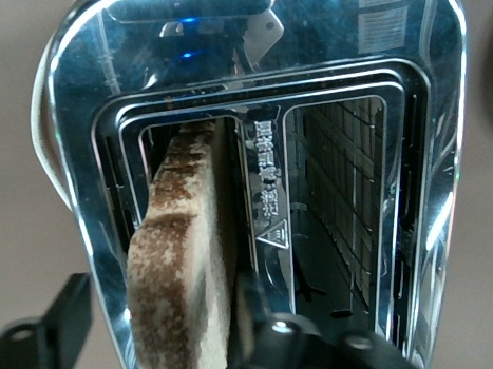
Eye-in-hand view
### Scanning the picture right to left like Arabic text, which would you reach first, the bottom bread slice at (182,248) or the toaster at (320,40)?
the toaster

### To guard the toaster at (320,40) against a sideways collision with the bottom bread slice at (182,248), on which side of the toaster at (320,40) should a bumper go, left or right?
left

